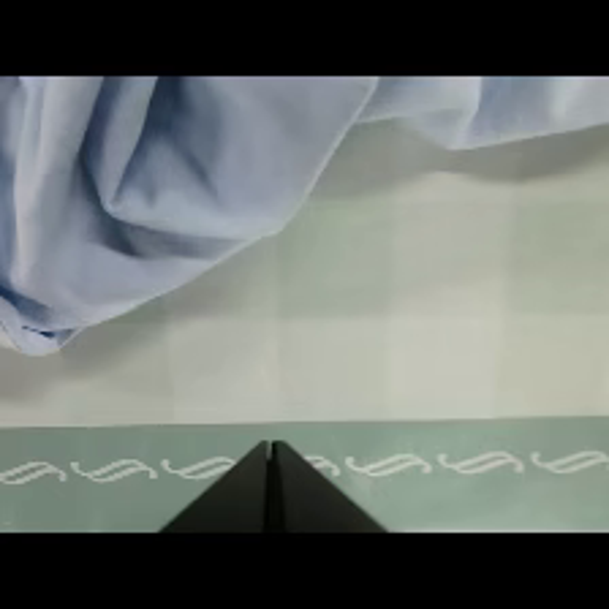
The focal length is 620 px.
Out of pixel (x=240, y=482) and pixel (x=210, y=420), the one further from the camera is pixel (x=210, y=420).
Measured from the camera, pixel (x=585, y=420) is 25.0 centimetres away.
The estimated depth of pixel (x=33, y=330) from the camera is 22.7 centimetres.
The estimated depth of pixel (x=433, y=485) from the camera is 25.9 centimetres.
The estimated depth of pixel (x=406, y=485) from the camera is 25.9 centimetres.
